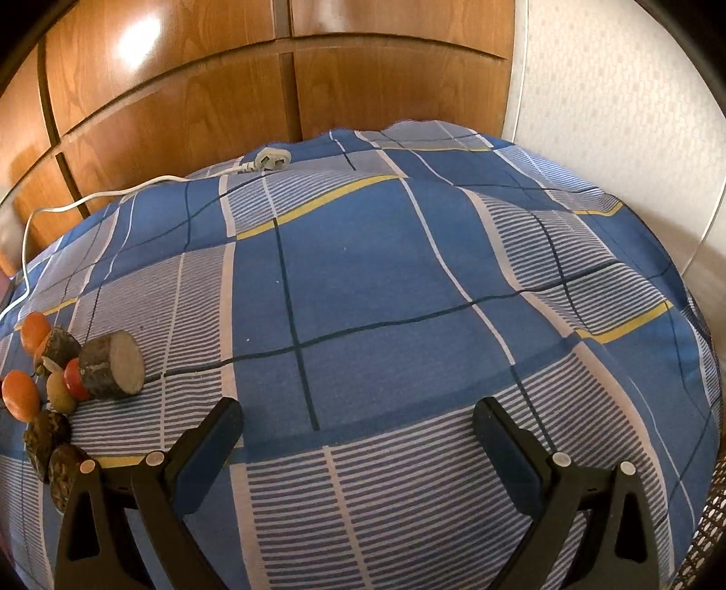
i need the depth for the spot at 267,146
approx. 325 mm
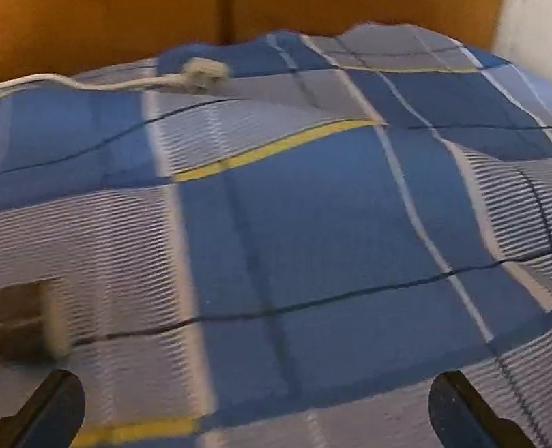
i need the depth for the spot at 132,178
approx. 250 mm
